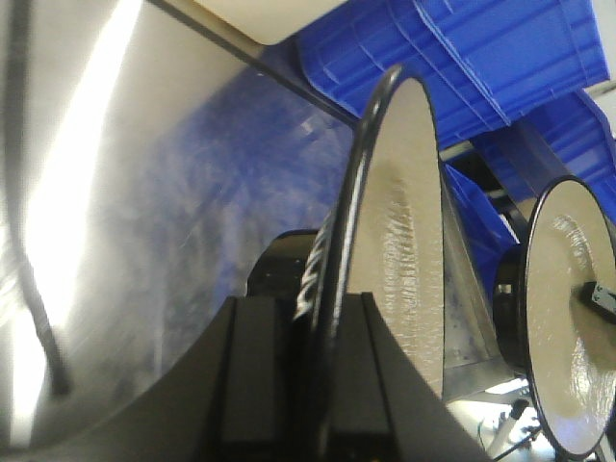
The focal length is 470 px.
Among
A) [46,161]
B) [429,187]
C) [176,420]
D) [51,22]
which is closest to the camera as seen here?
[176,420]

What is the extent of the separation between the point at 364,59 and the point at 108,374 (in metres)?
0.470

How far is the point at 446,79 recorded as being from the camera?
2.186 ft

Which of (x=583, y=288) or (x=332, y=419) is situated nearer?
(x=332, y=419)

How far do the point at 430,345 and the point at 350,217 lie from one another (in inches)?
6.57

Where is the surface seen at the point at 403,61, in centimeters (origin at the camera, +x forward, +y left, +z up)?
(60.3, -13.6, 19.1)

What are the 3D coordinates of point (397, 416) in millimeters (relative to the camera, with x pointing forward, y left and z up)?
(73, -16, -32)

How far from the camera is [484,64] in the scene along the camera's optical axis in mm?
656

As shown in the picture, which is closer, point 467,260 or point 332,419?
point 332,419

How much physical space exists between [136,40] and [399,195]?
28.5 cm

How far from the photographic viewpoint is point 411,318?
23.4cm

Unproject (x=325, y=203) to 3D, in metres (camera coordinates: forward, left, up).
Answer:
(0.548, -0.034, 0.009)

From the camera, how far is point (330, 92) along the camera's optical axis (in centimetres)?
64.1

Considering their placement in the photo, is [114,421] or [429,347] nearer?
[114,421]

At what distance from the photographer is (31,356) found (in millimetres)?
240

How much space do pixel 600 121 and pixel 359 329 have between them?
104.7 cm

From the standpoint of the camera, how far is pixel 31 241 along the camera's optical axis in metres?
0.261

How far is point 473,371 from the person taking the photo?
70.1 centimetres

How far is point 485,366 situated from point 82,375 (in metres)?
0.654

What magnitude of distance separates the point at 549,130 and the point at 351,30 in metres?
0.604

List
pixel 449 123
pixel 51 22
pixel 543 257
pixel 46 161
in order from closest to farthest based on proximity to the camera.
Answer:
pixel 46 161 → pixel 51 22 → pixel 543 257 → pixel 449 123

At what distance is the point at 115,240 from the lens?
304mm

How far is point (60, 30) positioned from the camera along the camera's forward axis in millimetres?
331
